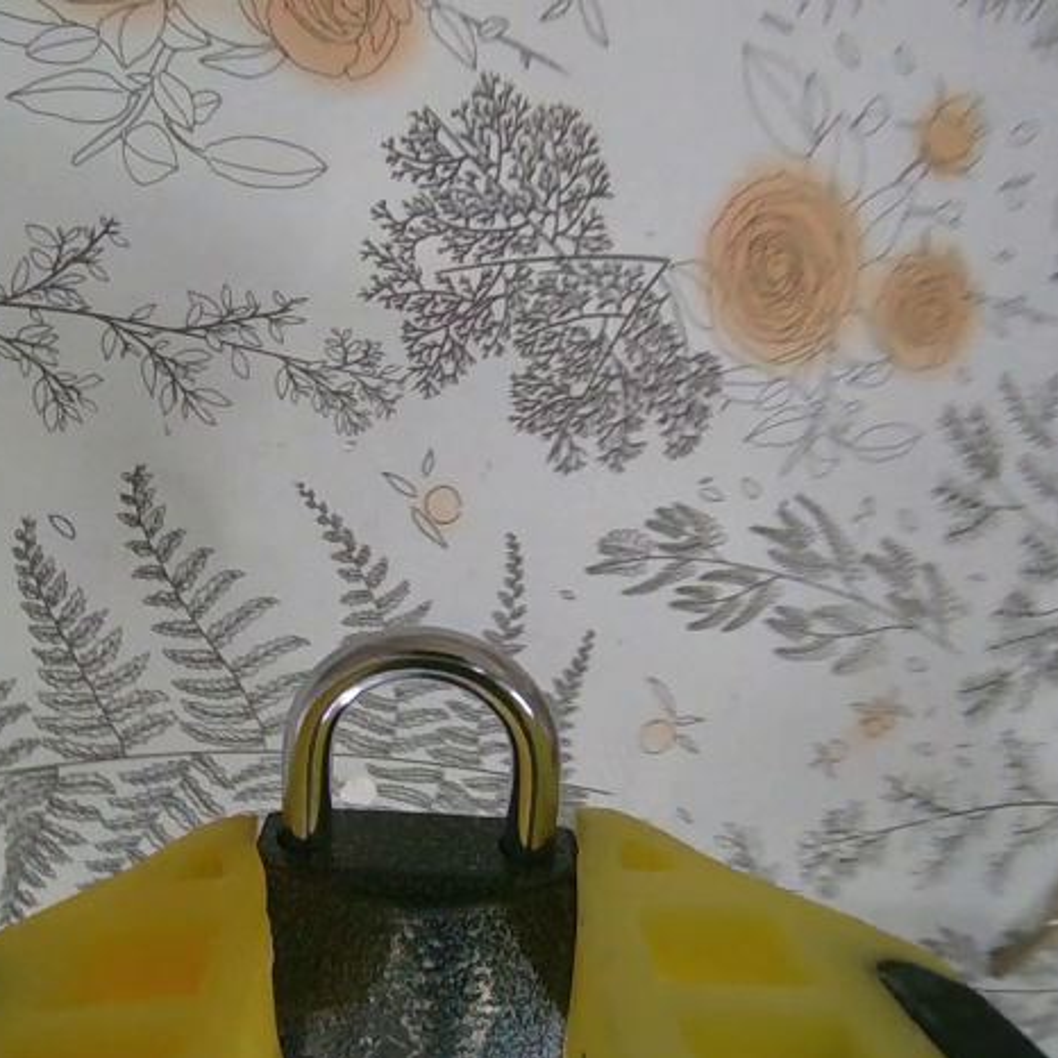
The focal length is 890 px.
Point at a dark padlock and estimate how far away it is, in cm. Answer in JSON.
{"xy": [421, 925], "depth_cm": 7.8}
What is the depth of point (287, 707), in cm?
16.5
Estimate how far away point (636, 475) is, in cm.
18.3
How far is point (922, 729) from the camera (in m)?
0.222
